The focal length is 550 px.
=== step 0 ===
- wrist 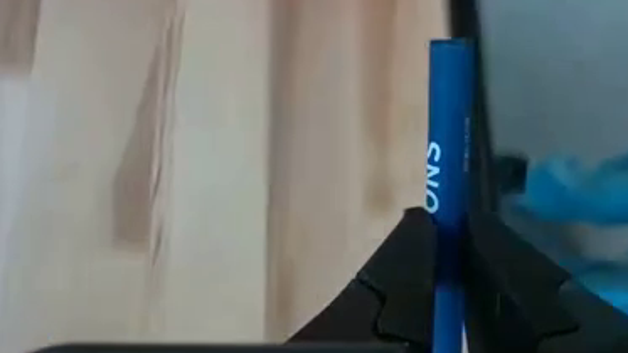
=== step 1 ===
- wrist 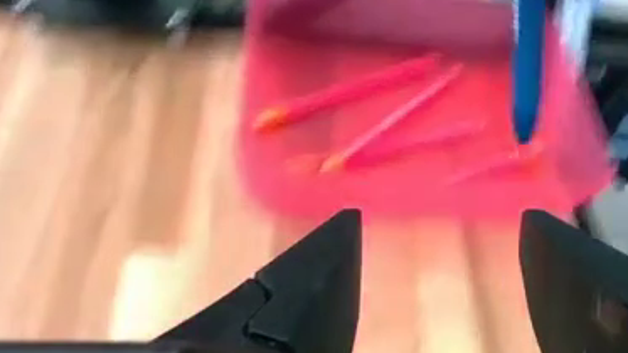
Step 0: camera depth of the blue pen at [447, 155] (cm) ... 9.1
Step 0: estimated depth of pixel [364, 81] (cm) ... 25.5
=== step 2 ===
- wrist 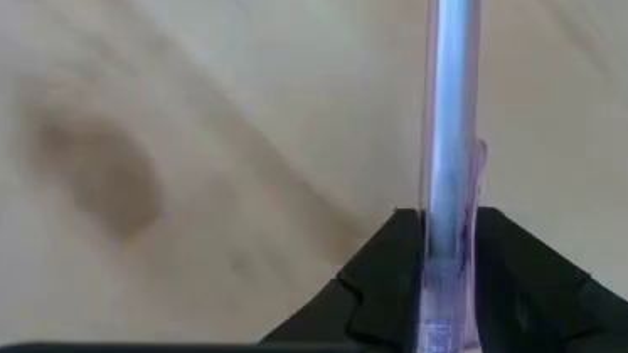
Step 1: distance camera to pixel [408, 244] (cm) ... 37.9
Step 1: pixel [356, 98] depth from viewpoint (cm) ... 44.6
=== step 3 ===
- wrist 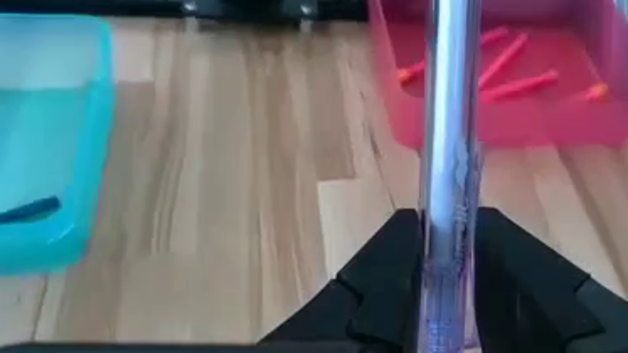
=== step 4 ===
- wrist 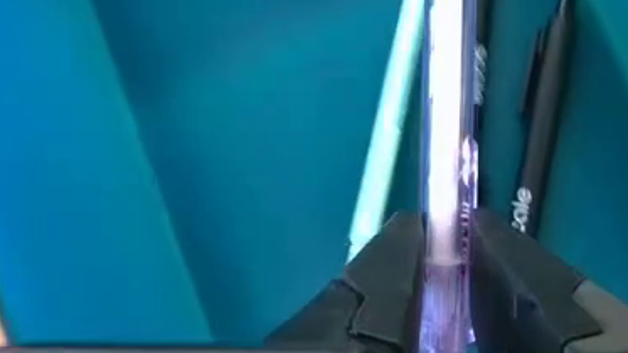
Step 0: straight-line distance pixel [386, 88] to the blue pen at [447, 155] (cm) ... 17.1
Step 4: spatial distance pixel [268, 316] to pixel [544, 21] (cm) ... 13.9
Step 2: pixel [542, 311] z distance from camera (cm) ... 6.5
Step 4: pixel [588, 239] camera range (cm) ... 16.7
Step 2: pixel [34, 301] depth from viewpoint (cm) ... 12.8
